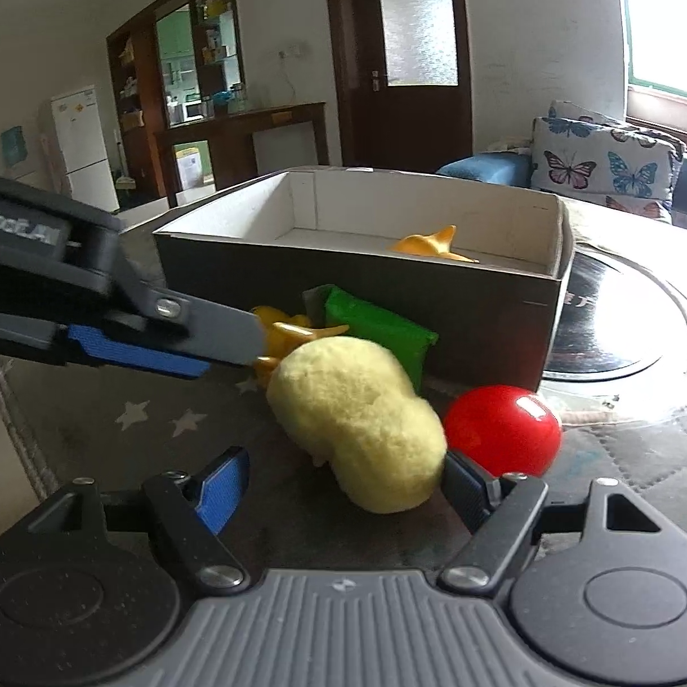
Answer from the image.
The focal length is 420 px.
Given a maximum jaw aperture of 20mm, is the pale yellow plush toy too wide to be grasped between the jaws? Reply YES or NO.
Answer:
YES.
Answer right or left: where is the red ball relative to the pale yellow plush toy in the photo?
Answer:
Right.
